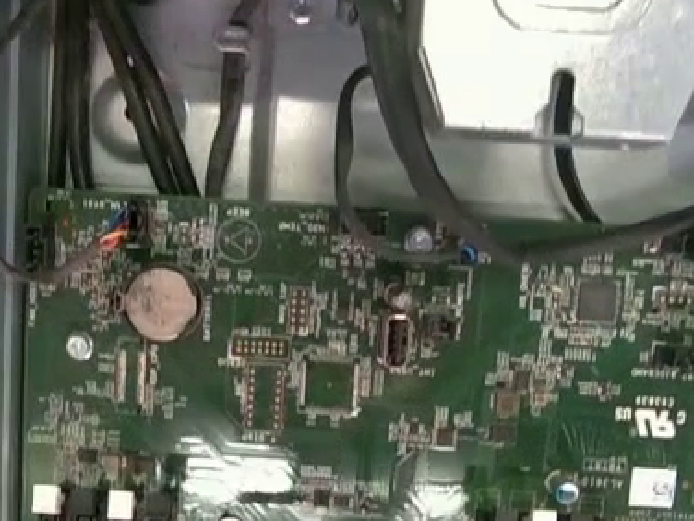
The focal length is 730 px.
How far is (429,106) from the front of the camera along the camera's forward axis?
13.1 centimetres

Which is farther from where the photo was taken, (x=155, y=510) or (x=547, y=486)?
(x=547, y=486)

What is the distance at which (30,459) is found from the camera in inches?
8.04

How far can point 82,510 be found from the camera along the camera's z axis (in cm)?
18.8

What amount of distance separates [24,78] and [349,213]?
3.88 inches

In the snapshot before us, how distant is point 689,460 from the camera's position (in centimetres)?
21.9

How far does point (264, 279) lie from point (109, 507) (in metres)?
0.076

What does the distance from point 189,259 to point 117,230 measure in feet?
0.089

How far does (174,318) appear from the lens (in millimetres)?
201

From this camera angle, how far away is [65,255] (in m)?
0.205

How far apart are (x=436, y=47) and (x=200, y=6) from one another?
0.387ft

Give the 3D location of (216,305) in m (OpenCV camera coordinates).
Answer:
(-0.037, 0.013, 0.208)

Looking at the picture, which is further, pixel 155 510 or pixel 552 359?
pixel 552 359

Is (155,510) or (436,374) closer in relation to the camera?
(155,510)

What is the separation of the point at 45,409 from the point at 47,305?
3.0 centimetres

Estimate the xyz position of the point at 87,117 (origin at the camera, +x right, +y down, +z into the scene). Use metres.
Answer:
(-0.079, -0.043, 0.221)

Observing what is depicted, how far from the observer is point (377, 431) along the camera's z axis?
8.34 inches

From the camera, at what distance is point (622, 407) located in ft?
0.712

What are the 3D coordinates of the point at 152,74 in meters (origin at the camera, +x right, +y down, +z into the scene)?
(-0.057, -0.054, 0.213)

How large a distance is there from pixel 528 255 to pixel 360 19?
0.279ft

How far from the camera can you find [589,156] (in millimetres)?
227
